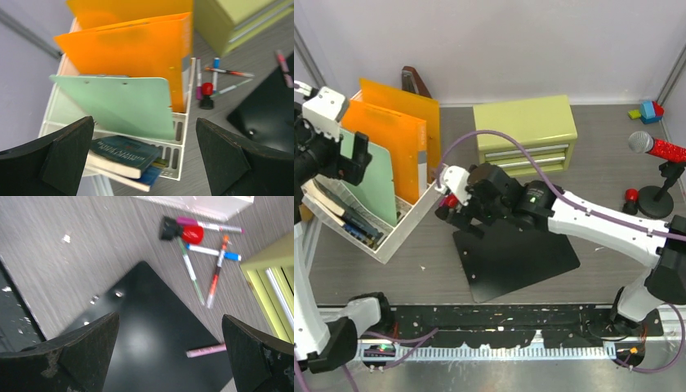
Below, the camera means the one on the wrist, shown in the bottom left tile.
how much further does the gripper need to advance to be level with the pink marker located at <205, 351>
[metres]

Estimated 0.064 metres.

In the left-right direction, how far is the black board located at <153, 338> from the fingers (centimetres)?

Roughly 3.3 centimetres left for the black board located at <153, 338>.

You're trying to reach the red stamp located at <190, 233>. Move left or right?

Easy: right.

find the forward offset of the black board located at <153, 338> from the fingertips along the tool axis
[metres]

Approx. 0.074 metres.

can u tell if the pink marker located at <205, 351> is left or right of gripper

It's right for the pink marker located at <205, 351>.

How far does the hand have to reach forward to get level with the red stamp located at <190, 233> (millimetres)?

Around 204 millimetres forward.

